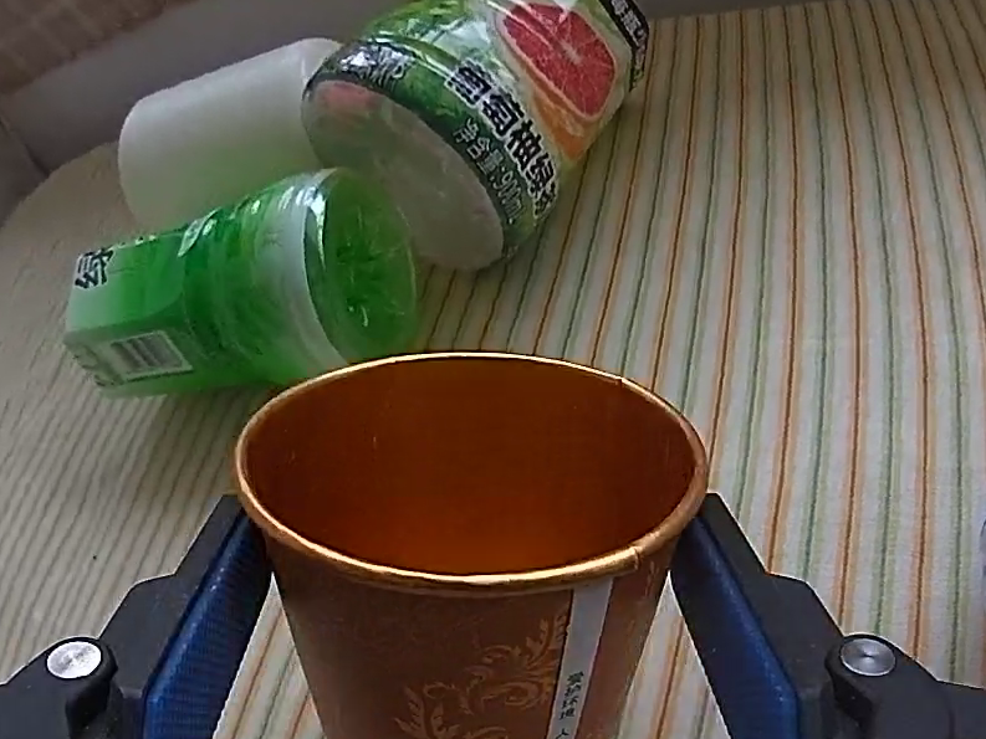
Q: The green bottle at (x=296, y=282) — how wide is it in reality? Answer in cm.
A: That'd be about 5.4 centimetres.
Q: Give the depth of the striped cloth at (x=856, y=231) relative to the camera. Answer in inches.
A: The depth is 8.0 inches.
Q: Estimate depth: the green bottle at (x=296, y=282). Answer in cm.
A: Roughly 19.9 centimetres.
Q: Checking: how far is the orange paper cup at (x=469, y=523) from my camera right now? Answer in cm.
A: It's roughly 14.6 centimetres from the lens.
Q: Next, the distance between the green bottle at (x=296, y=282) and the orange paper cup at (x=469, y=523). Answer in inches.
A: Close to 3.4 inches.
